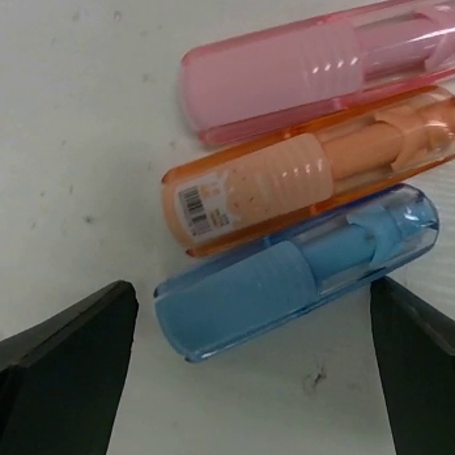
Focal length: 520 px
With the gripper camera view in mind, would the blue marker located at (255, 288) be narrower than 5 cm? yes
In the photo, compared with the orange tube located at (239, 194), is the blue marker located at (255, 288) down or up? down
